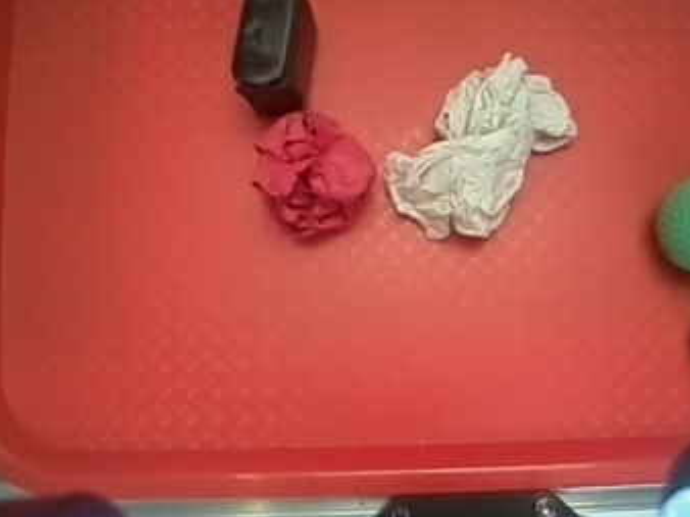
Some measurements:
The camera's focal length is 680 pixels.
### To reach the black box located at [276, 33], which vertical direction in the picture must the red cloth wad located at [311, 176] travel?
up

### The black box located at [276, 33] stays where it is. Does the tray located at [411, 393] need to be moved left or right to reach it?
left

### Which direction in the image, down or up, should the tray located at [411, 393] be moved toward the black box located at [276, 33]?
up

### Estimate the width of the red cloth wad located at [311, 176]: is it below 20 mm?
nope

